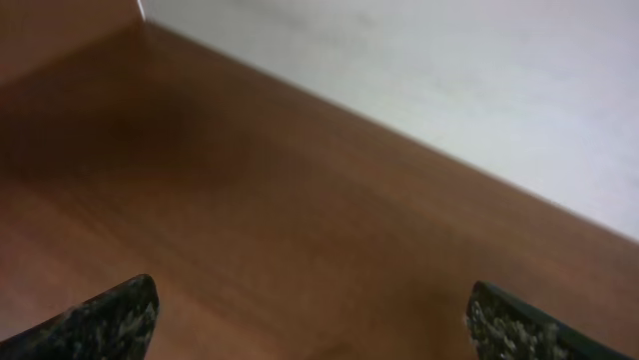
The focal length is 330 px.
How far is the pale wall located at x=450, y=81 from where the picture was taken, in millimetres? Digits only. 499
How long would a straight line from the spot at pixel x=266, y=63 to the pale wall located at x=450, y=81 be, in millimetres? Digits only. 361
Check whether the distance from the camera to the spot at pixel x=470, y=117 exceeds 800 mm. nope
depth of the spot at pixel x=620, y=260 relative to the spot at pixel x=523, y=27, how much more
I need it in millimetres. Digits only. 95
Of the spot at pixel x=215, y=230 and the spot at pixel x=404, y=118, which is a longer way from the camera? spot at pixel x=404, y=118
